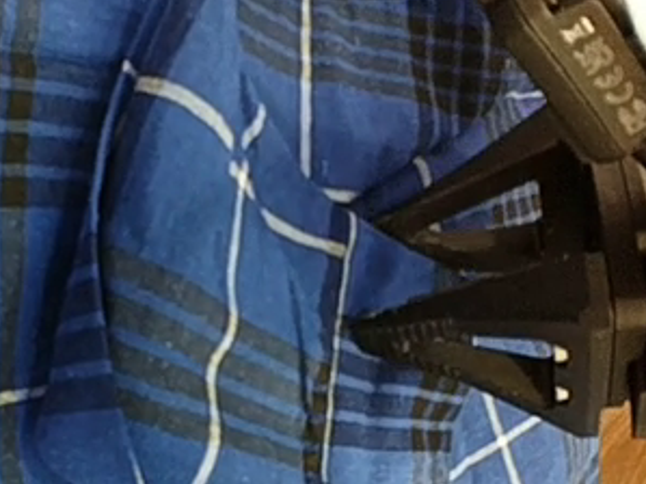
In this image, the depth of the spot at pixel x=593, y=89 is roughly 0.140m.
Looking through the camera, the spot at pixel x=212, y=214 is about 0.167m away.
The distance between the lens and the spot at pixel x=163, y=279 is 0.155m.
